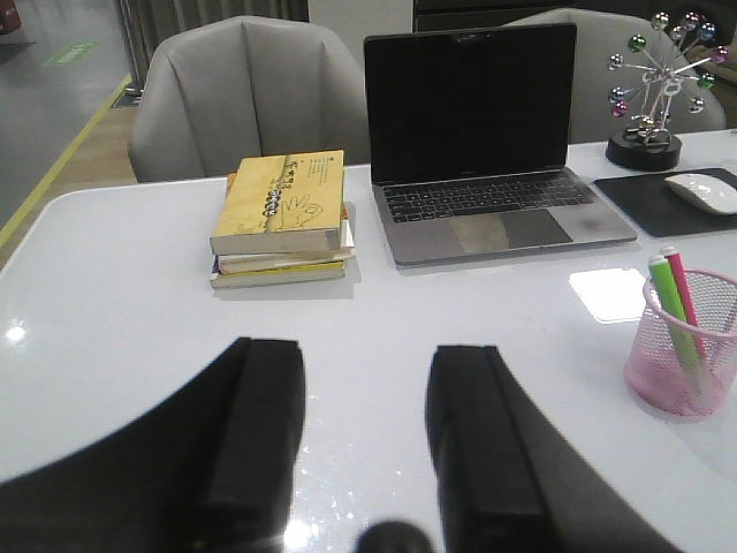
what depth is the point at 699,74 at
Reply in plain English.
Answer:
The point at 699,74 sits about 90.2cm away.
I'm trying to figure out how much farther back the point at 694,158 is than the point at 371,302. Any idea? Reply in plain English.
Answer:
by 27.9cm
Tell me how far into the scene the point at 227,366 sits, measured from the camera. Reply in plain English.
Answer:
Somewhere near 10.3cm.
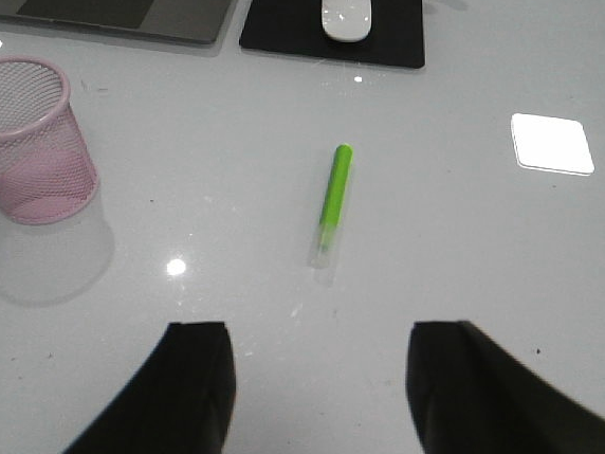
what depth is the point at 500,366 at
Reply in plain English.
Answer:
The point at 500,366 sits about 9.0cm away.
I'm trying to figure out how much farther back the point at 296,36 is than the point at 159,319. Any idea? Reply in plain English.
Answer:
by 21.6cm
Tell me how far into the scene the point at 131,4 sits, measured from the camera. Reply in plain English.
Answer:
Somewhere near 59.8cm.
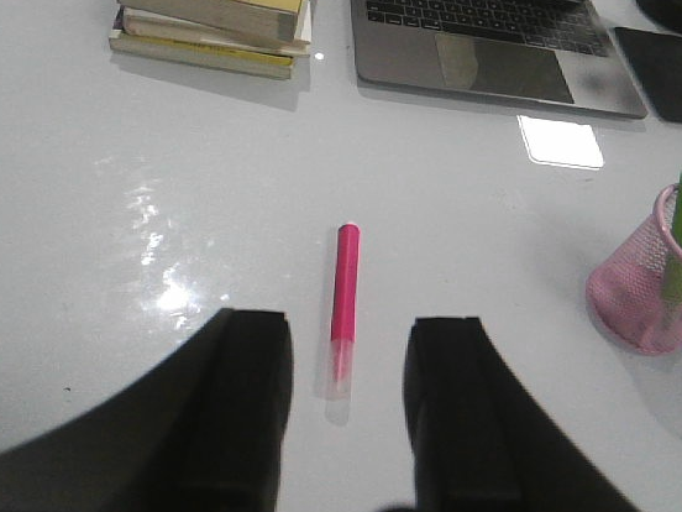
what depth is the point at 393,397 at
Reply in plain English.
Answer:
The point at 393,397 sits about 39.2cm away.
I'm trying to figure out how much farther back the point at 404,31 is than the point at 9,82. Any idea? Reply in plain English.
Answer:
by 12.8cm
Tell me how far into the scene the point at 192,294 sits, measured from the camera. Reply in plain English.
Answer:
Somewhere near 40.4cm.
